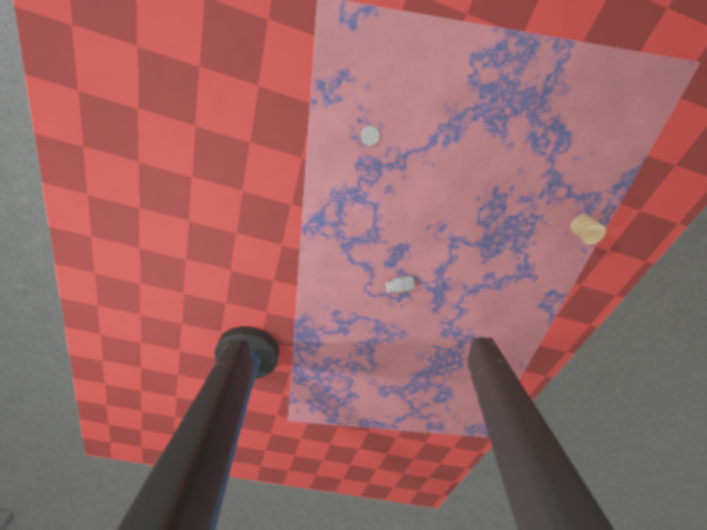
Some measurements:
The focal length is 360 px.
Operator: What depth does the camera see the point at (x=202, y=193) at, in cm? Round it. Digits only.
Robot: 40
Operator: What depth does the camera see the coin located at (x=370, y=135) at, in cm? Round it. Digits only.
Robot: 36
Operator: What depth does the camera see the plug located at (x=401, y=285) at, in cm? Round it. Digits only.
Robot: 45
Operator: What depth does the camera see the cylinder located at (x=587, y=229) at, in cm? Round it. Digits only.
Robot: 39
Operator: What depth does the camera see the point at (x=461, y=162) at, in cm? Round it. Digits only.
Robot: 38
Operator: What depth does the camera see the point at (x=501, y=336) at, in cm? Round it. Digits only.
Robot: 51
